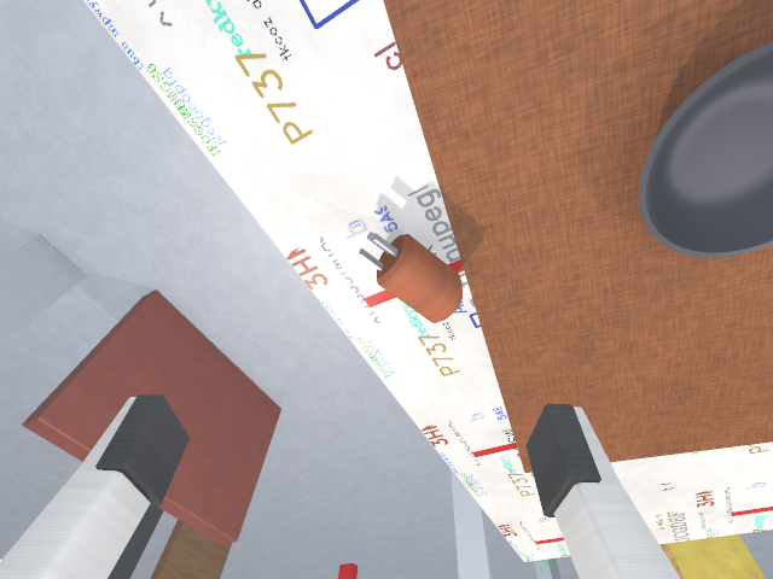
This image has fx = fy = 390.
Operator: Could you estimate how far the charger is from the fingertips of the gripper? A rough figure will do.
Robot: 11 cm.
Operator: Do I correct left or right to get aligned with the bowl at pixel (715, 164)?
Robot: Right.
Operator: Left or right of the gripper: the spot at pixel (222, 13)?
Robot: Left.
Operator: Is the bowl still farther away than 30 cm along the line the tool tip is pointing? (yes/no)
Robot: No.
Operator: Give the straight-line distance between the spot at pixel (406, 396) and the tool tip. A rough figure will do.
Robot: 22 cm.
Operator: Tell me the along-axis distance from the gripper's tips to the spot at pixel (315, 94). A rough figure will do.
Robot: 15 cm.
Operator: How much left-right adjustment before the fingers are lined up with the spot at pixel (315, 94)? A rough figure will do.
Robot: Left: 3 cm.
